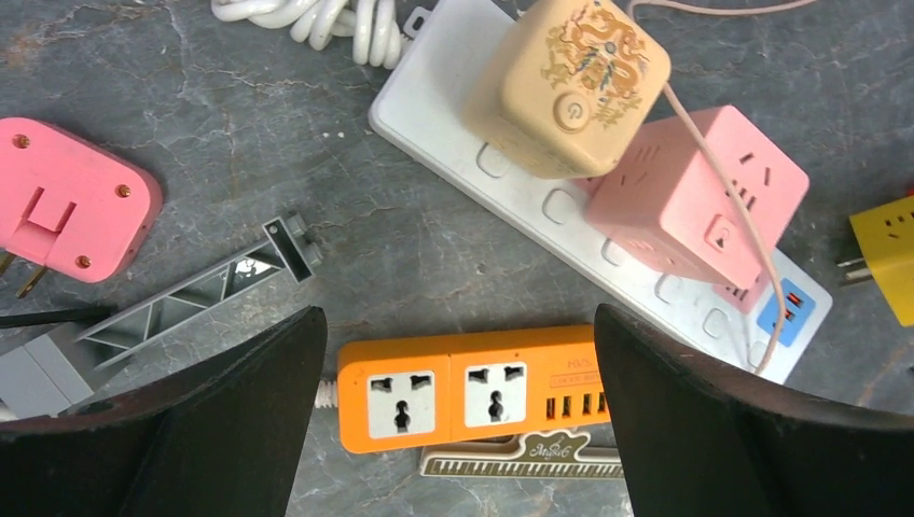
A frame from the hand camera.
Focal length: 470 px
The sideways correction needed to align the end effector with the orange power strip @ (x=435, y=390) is 0.5 inches to the left.
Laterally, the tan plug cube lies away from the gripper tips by 1.7 inches to the right.
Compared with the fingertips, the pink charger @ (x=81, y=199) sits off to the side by 6.4 inches to the left.
